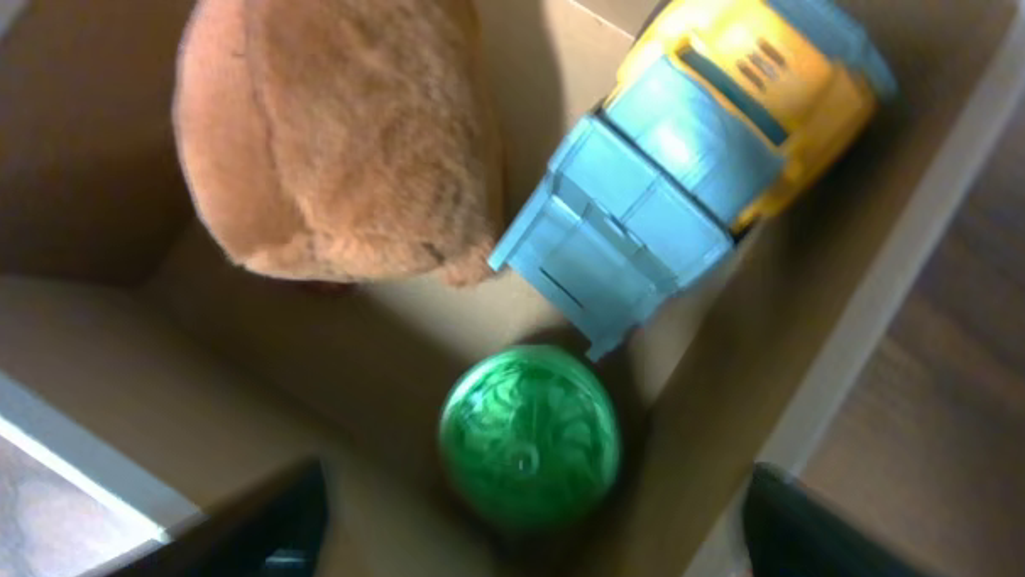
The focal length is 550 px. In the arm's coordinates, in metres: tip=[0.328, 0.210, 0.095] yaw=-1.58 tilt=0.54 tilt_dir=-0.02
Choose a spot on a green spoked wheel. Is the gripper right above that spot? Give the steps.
Green spoked wheel: at (530, 449)
Where the gripper would land: (530, 449)
Error right in the picture ≈ 0.000 m
Error up in the picture ≈ 0.000 m
Picture right, in the arm's axes = (cos(yaw), sin(yaw)) = (cos(-1.58), sin(-1.58)) = (-0.009, -1.000)
Picture up, in the arm's axes = (-sin(yaw), cos(yaw)) = (1.000, -0.009)
Move = error right × picture right + error up × picture up = 0.000 × (-0.009, -1.000) + 0.000 × (1.000, -0.009) = (0.000, 0.000) m
New position = tip + move = (0.328, 0.210) + (0.000, 0.000) = (0.328, 0.210) m
Distance to move = √(0.000² + 0.000²) = 0.000 m
Lined up (within 0.02 m)? 0.000 < 0.02, so yes
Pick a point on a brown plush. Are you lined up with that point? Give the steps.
Brown plush: at (339, 132)
Where the gripper would land: (530, 449)
Error right in the picture ≈ -0.044 m
Error up in the picture ≈ 0.076 m
Picture right, in the arm's axes = (cos(yaw), sin(yaw)) = (cos(-1.58), sin(-1.58)) = (-0.009, -1.000)
Picture up, in the arm's axes = (-sin(yaw), cos(yaw)) = (1.000, -0.009)
Move = error right × picture right + error up × picture up = -0.044 × (-0.009, -1.000) + 0.076 × (1.000, -0.009) = (0.076, 0.043) m
New position = tip + move = (0.328, 0.210) + (0.076, 0.043) = (0.404, 0.253) m
Distance to move = √(0.076² + 0.043²) = 0.087 m
Lined up (within 0.02 m)? 0.087 ≥ 0.02, so no
